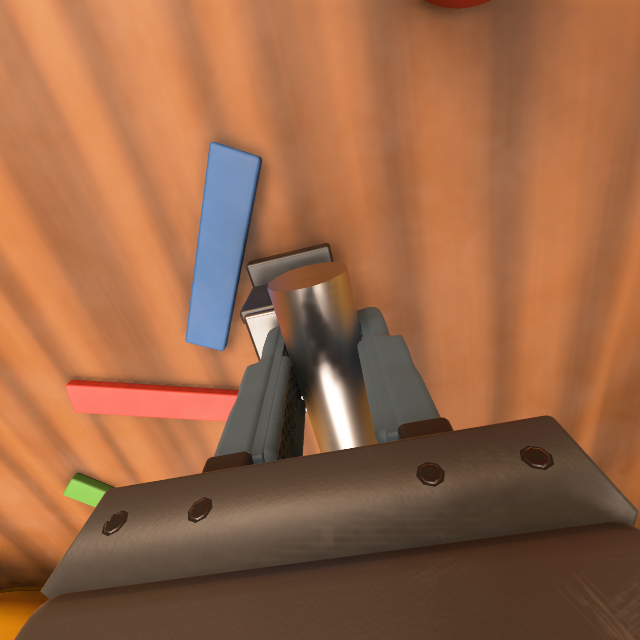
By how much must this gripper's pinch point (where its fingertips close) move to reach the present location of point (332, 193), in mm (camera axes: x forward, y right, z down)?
(21, 3, -80)

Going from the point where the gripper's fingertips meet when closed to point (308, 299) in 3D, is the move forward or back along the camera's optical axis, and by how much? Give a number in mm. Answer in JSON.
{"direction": "back", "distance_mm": 43}

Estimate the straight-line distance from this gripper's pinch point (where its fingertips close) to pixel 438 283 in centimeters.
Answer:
8.8

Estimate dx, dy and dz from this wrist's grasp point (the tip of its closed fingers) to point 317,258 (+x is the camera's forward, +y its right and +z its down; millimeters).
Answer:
(27, -6, -45)

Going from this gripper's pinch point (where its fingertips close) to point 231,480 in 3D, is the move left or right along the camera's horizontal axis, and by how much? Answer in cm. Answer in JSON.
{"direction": "left", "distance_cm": 2.2}

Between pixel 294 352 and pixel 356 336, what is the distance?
0.025m

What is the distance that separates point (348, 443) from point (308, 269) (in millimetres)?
76

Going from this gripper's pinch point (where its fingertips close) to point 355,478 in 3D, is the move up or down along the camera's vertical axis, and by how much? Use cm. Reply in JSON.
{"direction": "down", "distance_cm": 1.8}

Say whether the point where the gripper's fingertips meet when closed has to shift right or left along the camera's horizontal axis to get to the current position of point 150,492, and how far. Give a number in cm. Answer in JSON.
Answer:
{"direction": "left", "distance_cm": 4.0}

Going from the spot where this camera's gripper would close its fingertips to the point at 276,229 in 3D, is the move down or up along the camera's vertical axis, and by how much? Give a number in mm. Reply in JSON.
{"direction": "up", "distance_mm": 63}

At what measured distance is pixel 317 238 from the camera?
0.185 metres

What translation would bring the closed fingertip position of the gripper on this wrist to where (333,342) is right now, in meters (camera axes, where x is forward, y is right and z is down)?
(-0.035, 0.001, -0.002)

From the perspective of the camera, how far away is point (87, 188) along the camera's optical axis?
6.80 inches

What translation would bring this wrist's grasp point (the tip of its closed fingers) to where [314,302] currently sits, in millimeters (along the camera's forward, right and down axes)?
(-42, -6, -17)

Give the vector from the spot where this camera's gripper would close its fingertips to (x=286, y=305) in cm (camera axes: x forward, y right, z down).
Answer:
(-3.9, -1.6, -1.6)

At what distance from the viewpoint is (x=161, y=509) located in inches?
2.46

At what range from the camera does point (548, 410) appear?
0.243 meters

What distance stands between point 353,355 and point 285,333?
28 mm

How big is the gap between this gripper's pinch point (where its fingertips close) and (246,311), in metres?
0.043

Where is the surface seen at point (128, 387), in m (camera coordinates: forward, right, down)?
(0.226, -0.136, 0.048)
